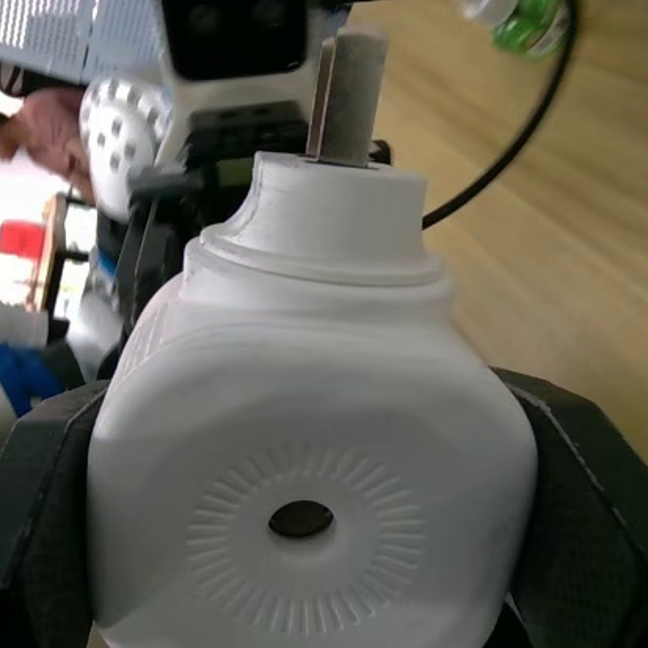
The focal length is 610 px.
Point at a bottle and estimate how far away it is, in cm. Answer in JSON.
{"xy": [524, 13], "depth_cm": 36.2}
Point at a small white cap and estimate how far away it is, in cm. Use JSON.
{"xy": [490, 2], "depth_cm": 35.1}
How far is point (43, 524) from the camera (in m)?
0.064
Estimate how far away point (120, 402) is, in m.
0.071
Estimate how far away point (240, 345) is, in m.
0.069
